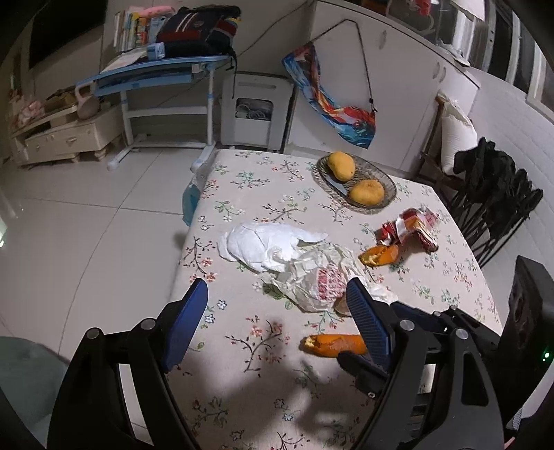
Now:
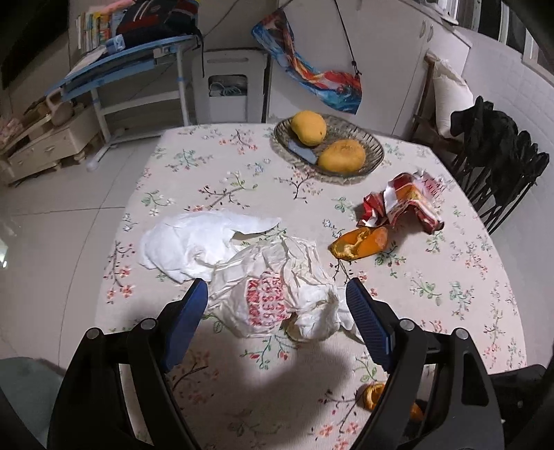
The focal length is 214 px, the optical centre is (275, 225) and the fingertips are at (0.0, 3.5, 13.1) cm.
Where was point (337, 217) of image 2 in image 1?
[363, 237]
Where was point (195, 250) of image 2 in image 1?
[274, 249]
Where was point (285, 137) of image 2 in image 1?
[323, 171]
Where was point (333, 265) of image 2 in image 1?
[362, 269]
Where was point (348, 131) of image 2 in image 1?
[369, 171]
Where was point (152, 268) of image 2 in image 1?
[233, 260]
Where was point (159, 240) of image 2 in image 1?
[242, 240]
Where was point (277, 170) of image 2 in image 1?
[320, 198]
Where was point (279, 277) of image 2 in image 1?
[338, 268]
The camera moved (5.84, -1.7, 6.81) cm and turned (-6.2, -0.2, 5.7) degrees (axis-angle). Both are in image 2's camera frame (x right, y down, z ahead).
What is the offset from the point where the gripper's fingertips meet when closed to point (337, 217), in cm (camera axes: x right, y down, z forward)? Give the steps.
Same point in image 1: (363, 237)
Lens distortion: too large to triangulate
Depth by eye: about 20.2 cm
Right of the camera: about 6.0 cm
Down from the camera: about -0.7 cm
Offset = (right, down, depth) - fingertips = (6.0, -0.7, 20.2) - (0.0, 3.5, 13.1) = (6.0, -4.2, 7.1) cm
Would the fingertips close on that exact spot? no
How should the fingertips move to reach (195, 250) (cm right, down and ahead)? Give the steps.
Same point in image 1: (274, 249)
Lens distortion: small
Without the rotation = (274, 249) rotated by (6.2, 0.2, -5.7) degrees = (276, 226)
Parallax in x = 276 - 195 = 81 px
Pixels from centre = 276 - 275 = 1 px
Depth = (focal length * move right - pixels from centre * move ahead) / parallax = (214 * 5.84 - 1 * 6.81) / 81 = (1249.76 - 6.81) / 81 = 1242.95 / 81 = 15.3 cm
Right of the camera: about -6.0 cm
Down from the camera: about 1.9 cm
Offset = (right, down, depth) - fingertips = (-6.0, 1.9, 15.3) - (0.0, 3.5, 13.1) = (-6.0, -1.6, 2.2) cm
Would the fingertips close on that exact spot? no
